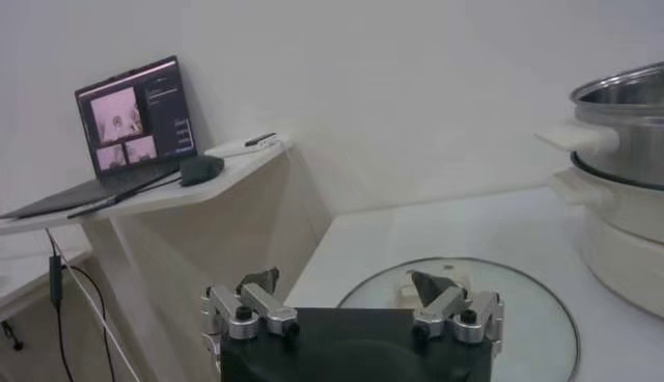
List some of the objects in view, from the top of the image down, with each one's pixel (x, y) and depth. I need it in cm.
1. black laptop: [136, 123]; 86.4 cm
2. white electric steamer pot: [614, 143]; 31.7 cm
3. white power strip: [228, 149]; 74.7 cm
4. round glass lid: [541, 338]; 36.0 cm

